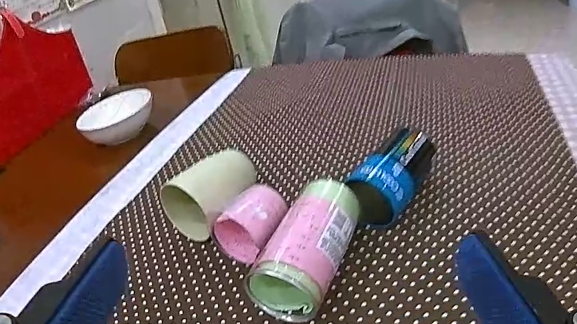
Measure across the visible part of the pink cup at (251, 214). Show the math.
Real size ~ 8.7 cm
Edge pixels: (226, 253), (270, 187)
Size in pixels = sqrt((270 - 226)**2 + (253 - 187)**2) = 79 px
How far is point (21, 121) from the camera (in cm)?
87.5
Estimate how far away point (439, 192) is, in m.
0.451
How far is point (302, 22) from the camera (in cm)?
112.3
